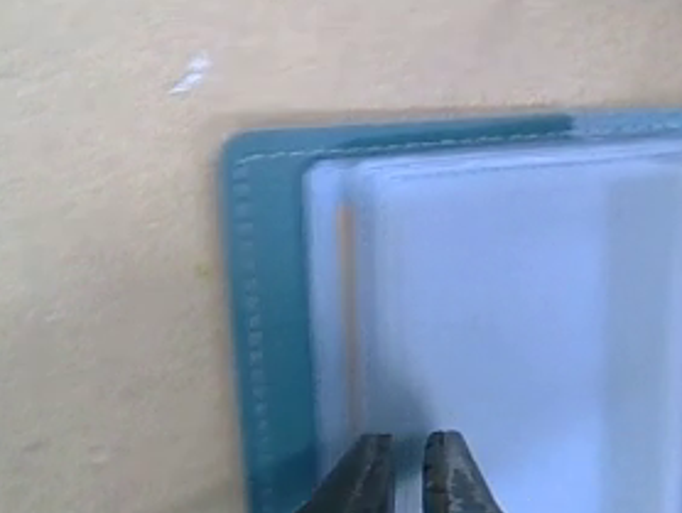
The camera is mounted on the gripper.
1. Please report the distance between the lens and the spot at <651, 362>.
roughly 0.161 m
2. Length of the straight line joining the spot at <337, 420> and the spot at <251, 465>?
roughly 0.017 m
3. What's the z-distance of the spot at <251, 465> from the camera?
roughly 0.160 m
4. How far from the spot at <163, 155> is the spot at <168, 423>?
roughly 0.043 m
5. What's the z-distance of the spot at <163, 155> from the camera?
roughly 0.147 m
